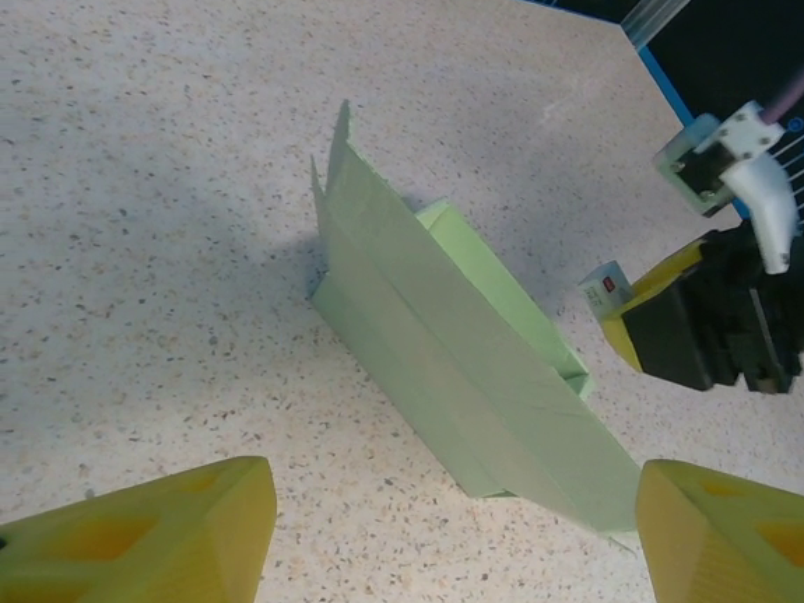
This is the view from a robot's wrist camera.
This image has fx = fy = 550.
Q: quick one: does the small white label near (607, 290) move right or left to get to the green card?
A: left
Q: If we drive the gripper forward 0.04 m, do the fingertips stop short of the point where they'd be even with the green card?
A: yep
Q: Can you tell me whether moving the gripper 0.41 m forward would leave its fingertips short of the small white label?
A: nope
